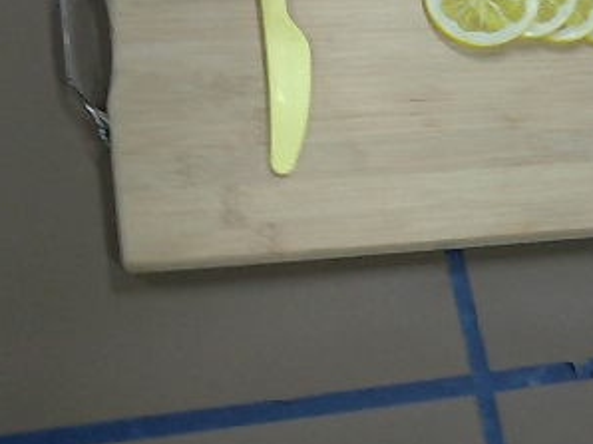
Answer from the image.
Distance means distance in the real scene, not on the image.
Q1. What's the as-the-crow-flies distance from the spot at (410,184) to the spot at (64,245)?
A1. About 171 mm.

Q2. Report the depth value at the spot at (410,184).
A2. About 462 mm.

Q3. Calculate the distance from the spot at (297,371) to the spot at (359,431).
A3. About 40 mm.

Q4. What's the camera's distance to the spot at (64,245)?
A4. About 432 mm.

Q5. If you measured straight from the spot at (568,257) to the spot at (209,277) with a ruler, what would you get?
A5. About 187 mm.

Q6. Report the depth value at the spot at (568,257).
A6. About 485 mm.

